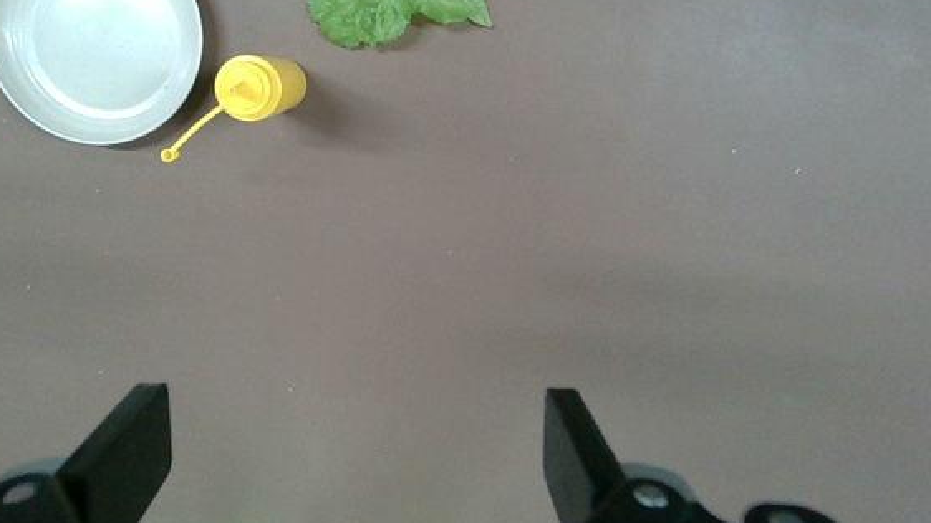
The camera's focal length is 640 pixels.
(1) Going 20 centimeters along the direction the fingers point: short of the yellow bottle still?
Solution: Yes.
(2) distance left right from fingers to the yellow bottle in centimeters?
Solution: Left by 9.0 centimeters.
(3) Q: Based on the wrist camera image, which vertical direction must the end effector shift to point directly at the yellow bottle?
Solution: Up.
